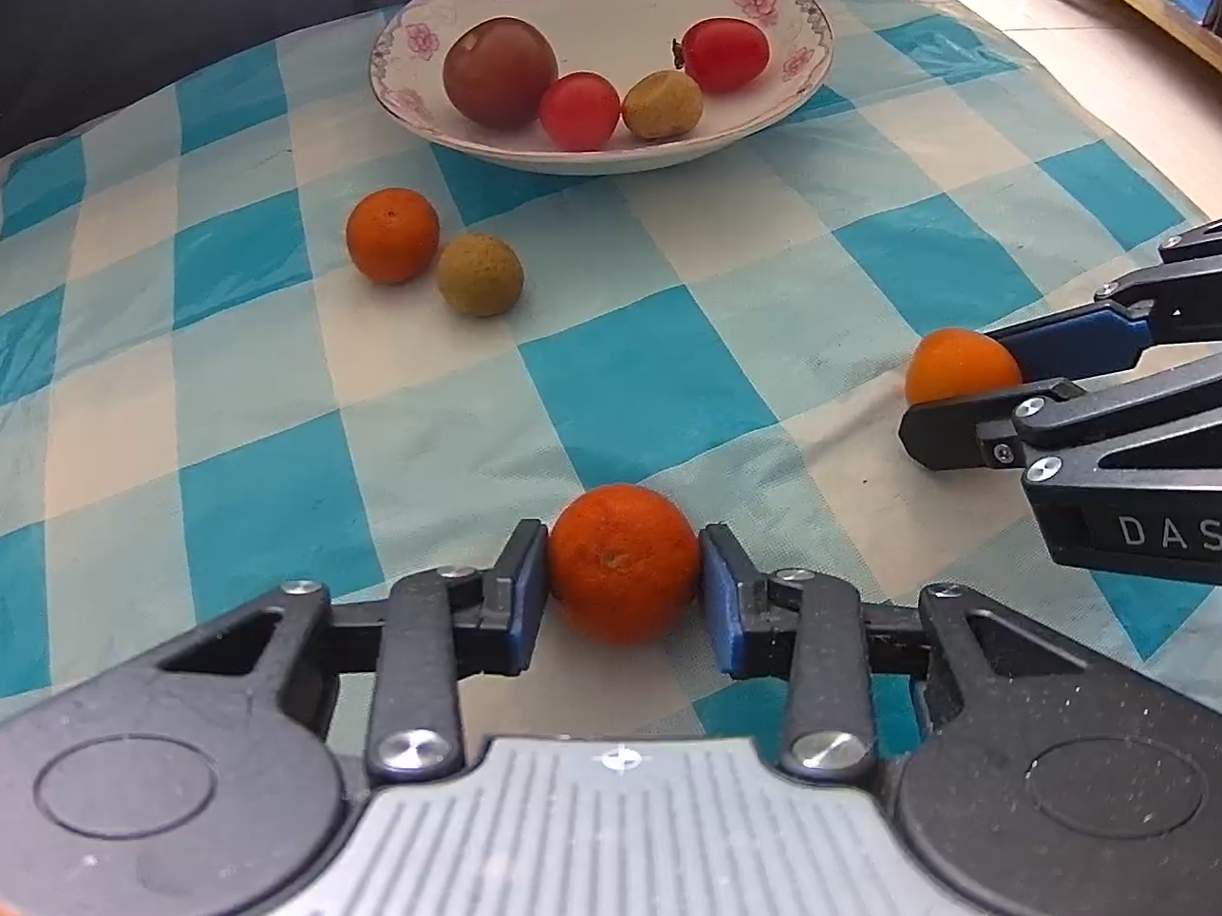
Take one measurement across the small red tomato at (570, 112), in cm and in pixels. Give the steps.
Physical span ≈ 2.8 cm
Edges: (538, 112), (620, 112)
Span in pixels = 620 - 538 = 82 px
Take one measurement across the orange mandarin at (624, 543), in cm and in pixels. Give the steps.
Physical span ≈ 3.3 cm
Edges: (624, 483), (624, 645)
Span in pixels = 645 - 483 = 162 px
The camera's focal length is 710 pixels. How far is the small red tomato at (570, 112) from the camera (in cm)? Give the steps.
Distance from the camera = focal length · physical span / span in pixels = 710 · 2.8 / 82 = 24.2 cm
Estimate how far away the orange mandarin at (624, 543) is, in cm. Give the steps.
Distance from the camera = focal length · physical span / span in pixels = 710 · 3.3 / 162 = 14.5 cm
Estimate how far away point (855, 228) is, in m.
0.229
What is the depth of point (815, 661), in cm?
7.9
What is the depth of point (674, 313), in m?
0.212
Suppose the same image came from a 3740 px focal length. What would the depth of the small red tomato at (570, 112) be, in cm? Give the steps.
Distance from the camera = focal length · physical span / span in pixels = 3740 · 2.8 / 82 = 127.7 cm
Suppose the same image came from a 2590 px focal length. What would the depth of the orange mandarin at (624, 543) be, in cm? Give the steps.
Distance from the camera = focal length · physical span / span in pixels = 2590 · 3.3 / 162 = 52.8 cm
